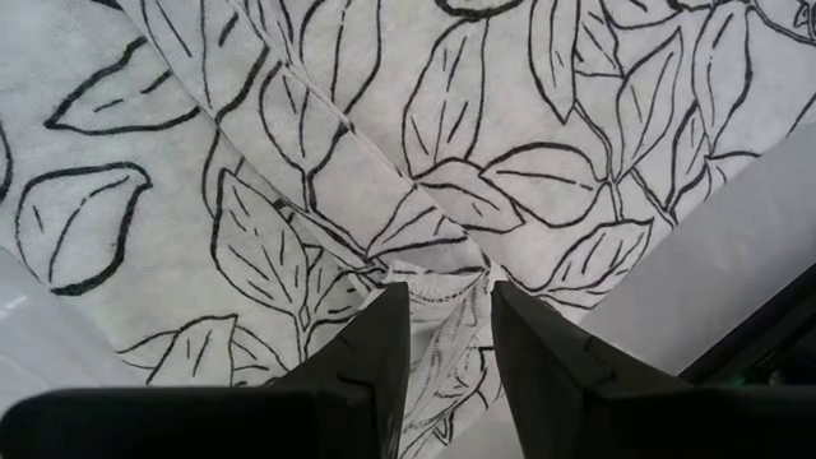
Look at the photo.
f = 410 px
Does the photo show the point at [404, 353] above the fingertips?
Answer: no
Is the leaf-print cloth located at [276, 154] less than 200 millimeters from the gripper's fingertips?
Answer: yes
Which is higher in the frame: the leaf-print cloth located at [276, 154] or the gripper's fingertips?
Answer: the leaf-print cloth located at [276, 154]
